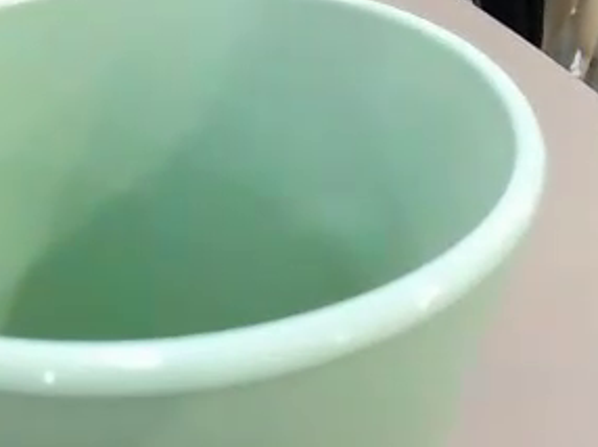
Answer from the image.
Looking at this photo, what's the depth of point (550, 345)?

287 mm

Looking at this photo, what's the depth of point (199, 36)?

112 mm

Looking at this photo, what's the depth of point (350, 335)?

55 mm

